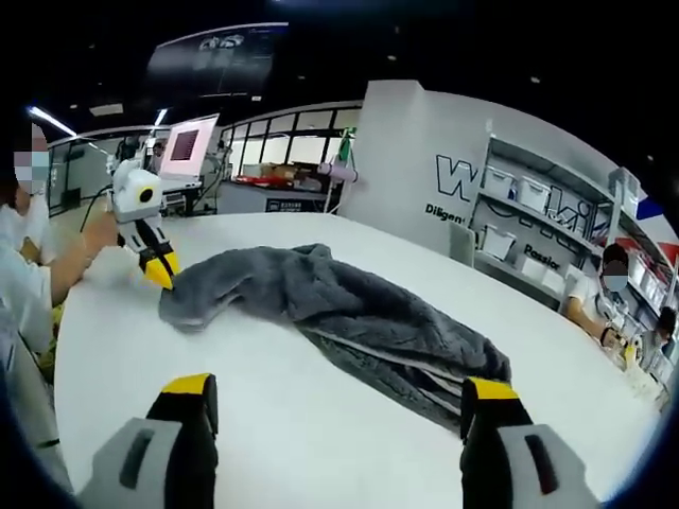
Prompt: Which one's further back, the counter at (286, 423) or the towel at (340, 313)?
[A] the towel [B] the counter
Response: A

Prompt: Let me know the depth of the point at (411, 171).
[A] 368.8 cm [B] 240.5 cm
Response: B

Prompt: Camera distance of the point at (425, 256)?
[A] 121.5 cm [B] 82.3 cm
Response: B

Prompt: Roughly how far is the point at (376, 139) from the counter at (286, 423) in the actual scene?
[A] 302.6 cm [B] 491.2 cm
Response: A

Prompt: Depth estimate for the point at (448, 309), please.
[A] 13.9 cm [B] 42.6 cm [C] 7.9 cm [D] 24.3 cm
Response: B

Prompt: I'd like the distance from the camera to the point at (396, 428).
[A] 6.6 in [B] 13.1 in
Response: A

